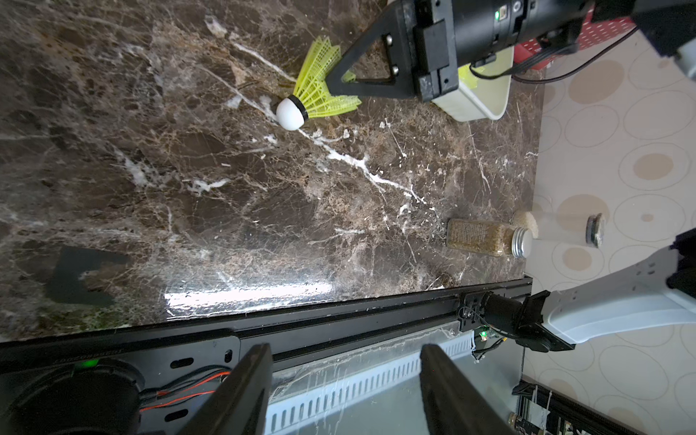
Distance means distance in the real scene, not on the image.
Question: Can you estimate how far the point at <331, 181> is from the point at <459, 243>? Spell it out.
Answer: twenty-six centimetres

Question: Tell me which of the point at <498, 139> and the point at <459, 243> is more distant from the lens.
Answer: the point at <498, 139>

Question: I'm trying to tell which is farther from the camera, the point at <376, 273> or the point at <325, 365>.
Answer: the point at <376, 273>

